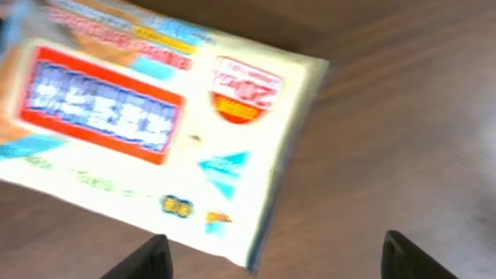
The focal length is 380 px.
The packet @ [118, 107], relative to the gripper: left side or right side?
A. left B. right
A.
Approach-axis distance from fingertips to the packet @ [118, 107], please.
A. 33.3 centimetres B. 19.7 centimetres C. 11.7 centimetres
C.
